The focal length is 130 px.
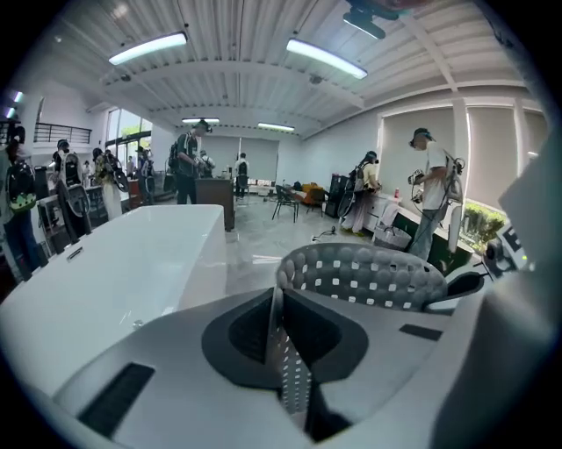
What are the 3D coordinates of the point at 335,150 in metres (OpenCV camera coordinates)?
(1.683, -2.233, 3.560)

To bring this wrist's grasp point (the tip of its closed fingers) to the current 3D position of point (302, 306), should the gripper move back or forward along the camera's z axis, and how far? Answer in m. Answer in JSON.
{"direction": "back", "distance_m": 0.031}

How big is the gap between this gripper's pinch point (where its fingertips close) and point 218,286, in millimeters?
758

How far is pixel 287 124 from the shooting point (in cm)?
396.2

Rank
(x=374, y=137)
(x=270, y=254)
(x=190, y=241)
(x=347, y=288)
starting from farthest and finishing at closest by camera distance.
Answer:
(x=374, y=137)
(x=270, y=254)
(x=190, y=241)
(x=347, y=288)

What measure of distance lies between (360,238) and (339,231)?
0.384m

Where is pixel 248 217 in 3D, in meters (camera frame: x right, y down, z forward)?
(-0.649, -0.142, 2.709)

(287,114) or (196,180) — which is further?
(287,114)

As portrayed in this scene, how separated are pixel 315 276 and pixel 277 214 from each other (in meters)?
2.909

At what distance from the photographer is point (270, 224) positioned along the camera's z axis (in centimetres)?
239.7

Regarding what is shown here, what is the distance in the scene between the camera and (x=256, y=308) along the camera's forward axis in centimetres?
7.9

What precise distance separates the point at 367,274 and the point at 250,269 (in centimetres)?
115.0

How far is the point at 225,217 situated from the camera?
181.2 cm

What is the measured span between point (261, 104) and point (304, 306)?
4648 millimetres

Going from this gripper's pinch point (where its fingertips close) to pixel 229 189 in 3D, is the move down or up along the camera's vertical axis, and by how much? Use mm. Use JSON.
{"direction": "up", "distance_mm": 513}

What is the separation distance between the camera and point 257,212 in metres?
3.096

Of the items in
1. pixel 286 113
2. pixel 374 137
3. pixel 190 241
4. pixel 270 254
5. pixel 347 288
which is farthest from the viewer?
pixel 286 113

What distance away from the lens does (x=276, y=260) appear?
135.2 cm

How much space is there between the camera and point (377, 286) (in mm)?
144

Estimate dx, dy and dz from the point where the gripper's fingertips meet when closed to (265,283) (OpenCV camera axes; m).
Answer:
(-0.126, 0.433, 0.909)

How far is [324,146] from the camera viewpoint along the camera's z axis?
4.048m

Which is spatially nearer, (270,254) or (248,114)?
(270,254)

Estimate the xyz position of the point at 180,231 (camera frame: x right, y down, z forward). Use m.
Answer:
(-0.757, 0.055, 0.871)

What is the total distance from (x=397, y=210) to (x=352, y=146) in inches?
96.35

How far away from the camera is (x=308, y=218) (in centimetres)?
294.0

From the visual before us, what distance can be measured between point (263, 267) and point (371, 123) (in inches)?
148.56

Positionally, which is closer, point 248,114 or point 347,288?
point 347,288
